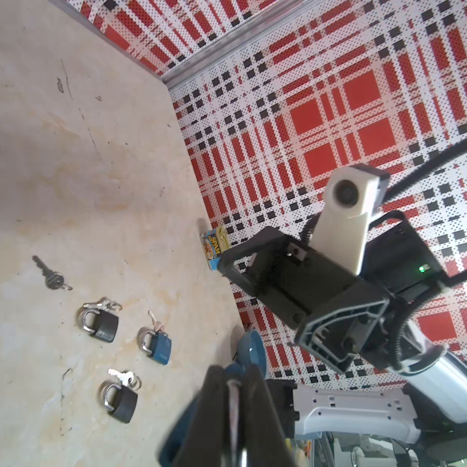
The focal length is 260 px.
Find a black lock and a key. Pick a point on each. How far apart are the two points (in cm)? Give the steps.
Black lock: pixel (122, 407), depth ≈ 32.2 cm
Key: pixel (55, 279), depth ≈ 30.1 cm
Difference across the image ≈ 16.5 cm
Depth difference = 32.2 − 30.1 = 2.1 cm
Distance = √(difference across the image² + depth difference²) = √(16.5² + 2.1²) = 16.6 cm
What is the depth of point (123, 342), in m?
0.364
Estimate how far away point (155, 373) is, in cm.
40.1
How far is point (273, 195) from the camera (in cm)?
75.5
